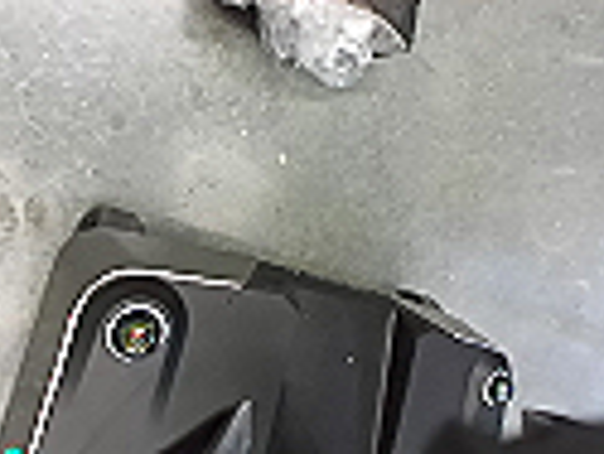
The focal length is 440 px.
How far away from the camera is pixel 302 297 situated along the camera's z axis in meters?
0.559

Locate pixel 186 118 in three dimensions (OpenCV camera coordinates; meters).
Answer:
(-0.181, -0.170, 0.689)

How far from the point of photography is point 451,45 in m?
0.911

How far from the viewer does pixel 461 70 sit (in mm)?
934

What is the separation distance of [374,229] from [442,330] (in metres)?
0.307

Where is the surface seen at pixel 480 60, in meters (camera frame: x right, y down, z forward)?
(0.392, -0.366, 0.954)

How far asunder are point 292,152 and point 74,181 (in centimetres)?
34.8

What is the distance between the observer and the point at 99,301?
39.5cm

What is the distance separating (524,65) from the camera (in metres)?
1.020

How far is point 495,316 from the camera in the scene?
44.65 inches

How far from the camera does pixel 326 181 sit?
823 mm

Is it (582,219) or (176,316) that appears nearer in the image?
(176,316)

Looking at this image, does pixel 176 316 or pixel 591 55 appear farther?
pixel 591 55

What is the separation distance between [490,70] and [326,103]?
0.434 meters

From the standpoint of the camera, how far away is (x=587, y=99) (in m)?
1.153

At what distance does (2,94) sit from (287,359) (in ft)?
1.678

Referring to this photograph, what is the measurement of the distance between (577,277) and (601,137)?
1.342 feet

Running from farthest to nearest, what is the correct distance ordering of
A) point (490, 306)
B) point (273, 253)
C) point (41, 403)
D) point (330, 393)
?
point (490, 306), point (273, 253), point (330, 393), point (41, 403)

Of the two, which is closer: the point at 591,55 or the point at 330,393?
the point at 330,393

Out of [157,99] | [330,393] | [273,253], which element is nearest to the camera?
[330,393]

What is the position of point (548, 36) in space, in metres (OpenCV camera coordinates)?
(0.590, -0.458, 1.039)

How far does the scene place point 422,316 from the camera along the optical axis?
660 millimetres

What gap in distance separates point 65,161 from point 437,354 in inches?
23.49
